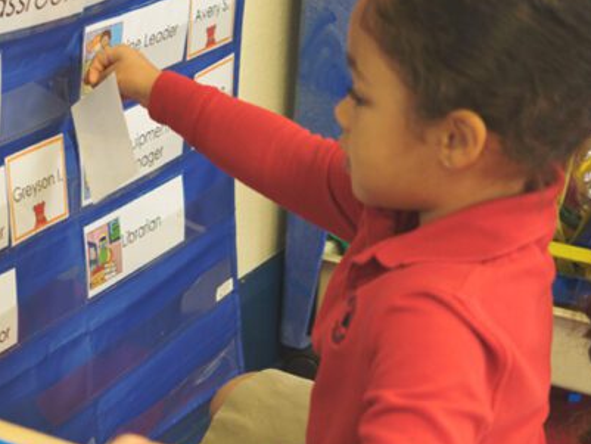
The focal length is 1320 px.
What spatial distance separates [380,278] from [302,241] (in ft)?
3.09

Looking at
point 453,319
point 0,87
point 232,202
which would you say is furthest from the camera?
point 232,202

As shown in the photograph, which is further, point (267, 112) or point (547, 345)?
point (267, 112)

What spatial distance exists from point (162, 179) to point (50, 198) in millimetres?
231

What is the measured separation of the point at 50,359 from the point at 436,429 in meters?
0.69

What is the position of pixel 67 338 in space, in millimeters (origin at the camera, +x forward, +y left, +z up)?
(1494, 259, -132)

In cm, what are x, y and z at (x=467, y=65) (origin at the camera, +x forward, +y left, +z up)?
(96, -12, 11)

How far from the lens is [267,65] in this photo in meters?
1.86

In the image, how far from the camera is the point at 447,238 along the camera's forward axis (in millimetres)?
1015

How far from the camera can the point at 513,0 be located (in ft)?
3.12

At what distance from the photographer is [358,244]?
45.2 inches

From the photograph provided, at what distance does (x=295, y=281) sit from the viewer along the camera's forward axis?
6.54 ft

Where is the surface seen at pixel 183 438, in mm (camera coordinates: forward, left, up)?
(1816, 154, -298)

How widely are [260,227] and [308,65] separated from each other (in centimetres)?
26

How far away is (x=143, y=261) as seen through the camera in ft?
5.28

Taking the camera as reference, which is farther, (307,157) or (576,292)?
(576,292)

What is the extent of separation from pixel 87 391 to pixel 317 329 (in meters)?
0.54

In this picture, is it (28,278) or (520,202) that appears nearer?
(520,202)

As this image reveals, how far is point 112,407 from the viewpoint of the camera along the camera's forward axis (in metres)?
1.62

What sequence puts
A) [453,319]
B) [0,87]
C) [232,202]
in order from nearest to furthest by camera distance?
[453,319] → [0,87] → [232,202]

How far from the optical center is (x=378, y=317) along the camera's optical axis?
3.20 ft

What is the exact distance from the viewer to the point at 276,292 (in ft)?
6.63

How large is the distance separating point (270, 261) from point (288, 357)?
17 centimetres
